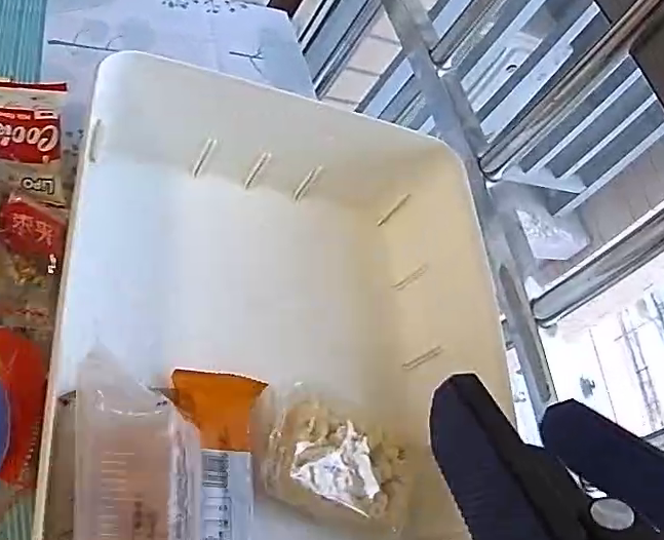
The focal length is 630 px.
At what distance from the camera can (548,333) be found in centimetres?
41.9

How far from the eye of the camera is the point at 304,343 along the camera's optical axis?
0.399 m

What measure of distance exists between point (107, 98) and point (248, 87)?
8.3 centimetres

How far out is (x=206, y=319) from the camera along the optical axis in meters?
0.371

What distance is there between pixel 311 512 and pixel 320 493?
20mm

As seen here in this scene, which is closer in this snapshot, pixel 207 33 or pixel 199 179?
pixel 199 179

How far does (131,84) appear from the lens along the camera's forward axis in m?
0.339

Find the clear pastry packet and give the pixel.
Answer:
(130,510)

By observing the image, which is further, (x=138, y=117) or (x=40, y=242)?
(x=138, y=117)

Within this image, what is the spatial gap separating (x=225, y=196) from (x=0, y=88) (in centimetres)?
16.4

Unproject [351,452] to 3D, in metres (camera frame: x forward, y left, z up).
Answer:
(0.344, -0.013, -0.101)

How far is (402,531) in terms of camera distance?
0.370m

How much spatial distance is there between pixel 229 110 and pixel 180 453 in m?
0.206

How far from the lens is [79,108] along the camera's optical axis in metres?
0.394

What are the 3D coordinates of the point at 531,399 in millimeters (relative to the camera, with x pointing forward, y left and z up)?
(416, -139, -89)

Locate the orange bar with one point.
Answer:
(217, 444)

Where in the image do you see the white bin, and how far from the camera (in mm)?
(288, 238), 431 mm

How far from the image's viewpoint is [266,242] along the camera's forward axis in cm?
42.0

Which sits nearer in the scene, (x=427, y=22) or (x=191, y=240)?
(x=191, y=240)

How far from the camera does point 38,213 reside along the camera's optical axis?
0.308 meters
